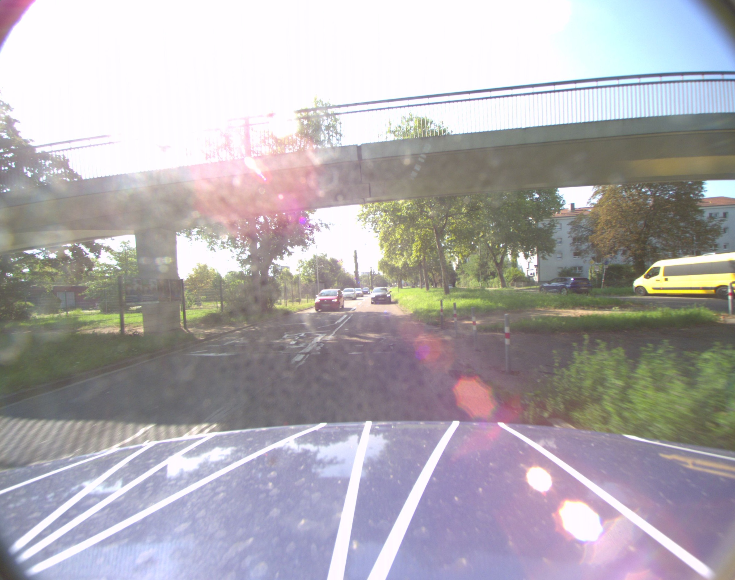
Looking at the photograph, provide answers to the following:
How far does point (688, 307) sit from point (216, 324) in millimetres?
22999

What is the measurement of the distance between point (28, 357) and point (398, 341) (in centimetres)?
917

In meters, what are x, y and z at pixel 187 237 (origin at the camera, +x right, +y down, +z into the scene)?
(-9.16, -2.80, 13.03)

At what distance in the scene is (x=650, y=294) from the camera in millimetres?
17353

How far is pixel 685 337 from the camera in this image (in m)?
6.41

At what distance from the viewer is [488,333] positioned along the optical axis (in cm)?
928

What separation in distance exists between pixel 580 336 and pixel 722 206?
236 feet

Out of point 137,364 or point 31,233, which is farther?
point 31,233

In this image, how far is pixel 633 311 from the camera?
1099cm

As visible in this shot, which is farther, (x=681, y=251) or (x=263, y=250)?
(x=681, y=251)

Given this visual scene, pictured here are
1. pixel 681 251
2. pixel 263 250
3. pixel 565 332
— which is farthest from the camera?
pixel 681 251

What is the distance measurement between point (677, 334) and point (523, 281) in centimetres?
4780

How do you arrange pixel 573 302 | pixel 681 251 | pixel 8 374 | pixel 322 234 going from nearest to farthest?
1. pixel 8 374
2. pixel 573 302
3. pixel 322 234
4. pixel 681 251

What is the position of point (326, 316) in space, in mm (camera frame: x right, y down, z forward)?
(-2459, 1379, 14882)

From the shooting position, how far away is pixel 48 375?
4702 millimetres

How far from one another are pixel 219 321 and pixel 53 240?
21.1 feet

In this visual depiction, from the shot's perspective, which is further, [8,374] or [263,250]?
[263,250]

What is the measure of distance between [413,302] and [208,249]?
53.1 feet

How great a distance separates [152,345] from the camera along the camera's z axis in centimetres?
717

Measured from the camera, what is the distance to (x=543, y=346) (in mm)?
6869

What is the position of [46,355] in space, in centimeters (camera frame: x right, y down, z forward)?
(-729, 141, 582)

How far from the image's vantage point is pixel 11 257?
1181cm

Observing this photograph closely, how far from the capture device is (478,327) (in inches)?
407
